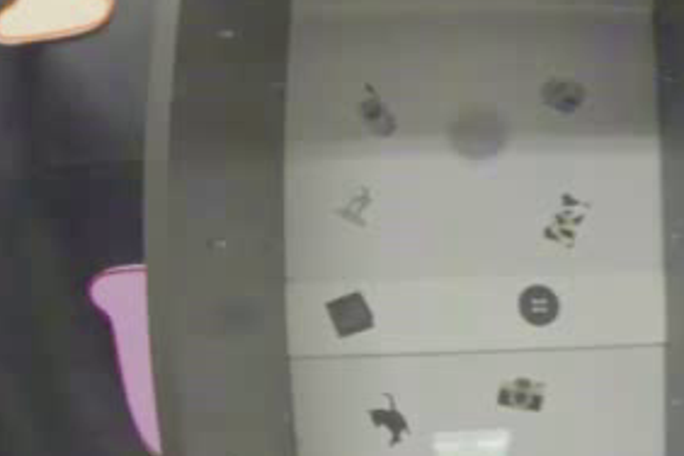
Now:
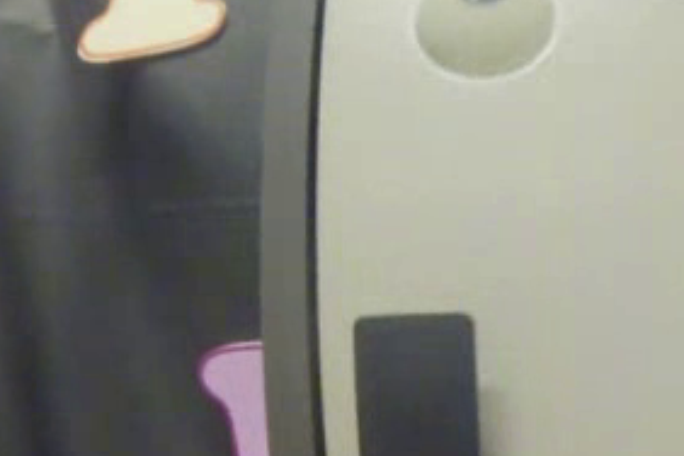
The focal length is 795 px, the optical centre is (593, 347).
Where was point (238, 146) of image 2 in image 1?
[124, 112]
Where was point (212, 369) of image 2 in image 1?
[99, 288]
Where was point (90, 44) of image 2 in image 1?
[2, 29]
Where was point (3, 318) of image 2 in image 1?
out of view
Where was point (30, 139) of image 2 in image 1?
out of view
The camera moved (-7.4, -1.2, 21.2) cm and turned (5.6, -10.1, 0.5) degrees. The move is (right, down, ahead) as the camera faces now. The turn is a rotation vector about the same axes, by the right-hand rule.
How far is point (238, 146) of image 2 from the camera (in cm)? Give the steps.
Same point in image 1: (124, 112)
Lens distortion: too large to triangulate
Estimated depth ≈ 66.2 cm
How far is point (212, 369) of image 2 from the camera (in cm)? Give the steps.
Same point in image 1: (99, 288)
Lens distortion: too large to triangulate
Estimated depth ≈ 65.8 cm
